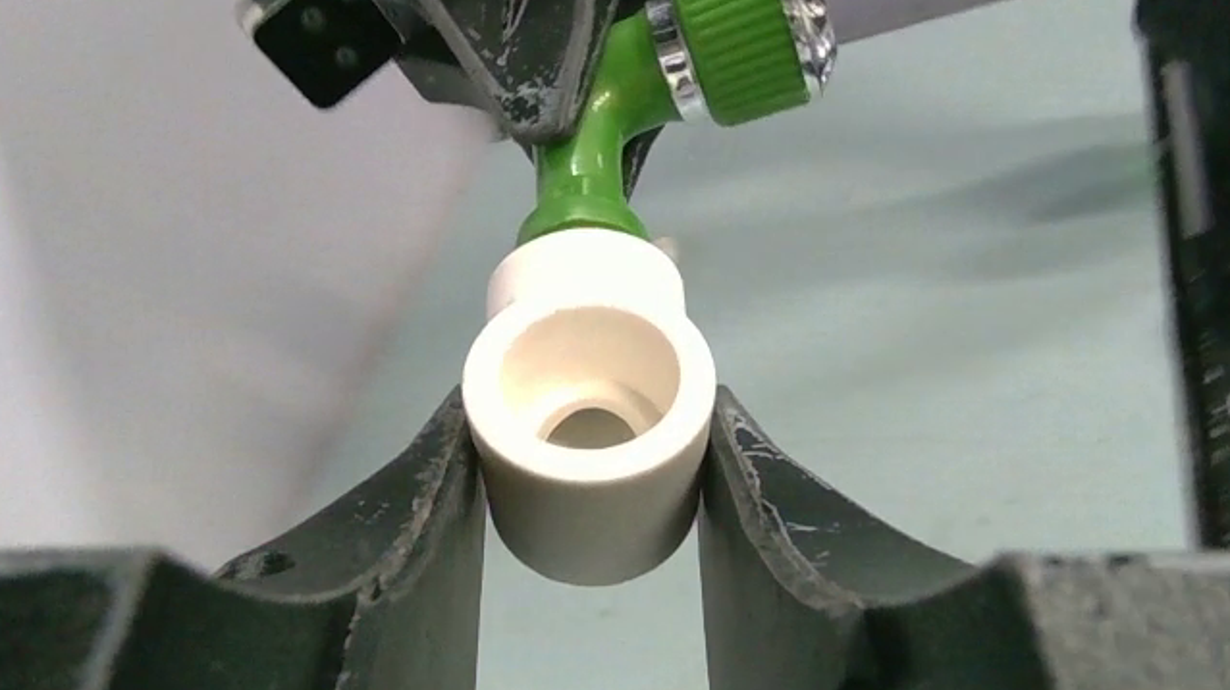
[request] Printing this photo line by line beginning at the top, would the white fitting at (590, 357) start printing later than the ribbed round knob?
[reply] yes
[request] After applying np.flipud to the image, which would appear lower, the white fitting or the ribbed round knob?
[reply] the ribbed round knob
